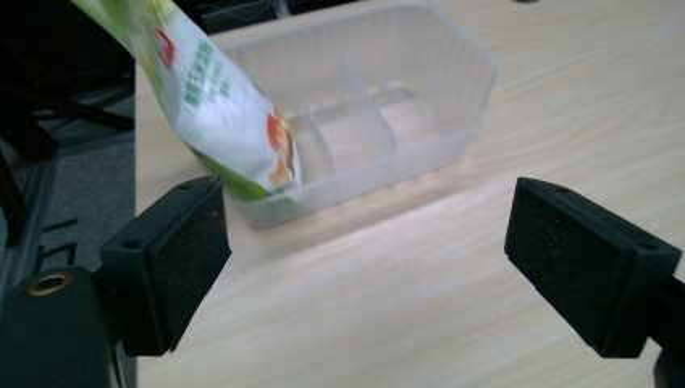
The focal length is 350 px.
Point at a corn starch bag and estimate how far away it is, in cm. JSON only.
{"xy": [230, 125], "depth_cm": 23.0}
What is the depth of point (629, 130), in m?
0.344
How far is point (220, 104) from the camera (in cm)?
22.5
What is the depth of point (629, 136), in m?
0.339
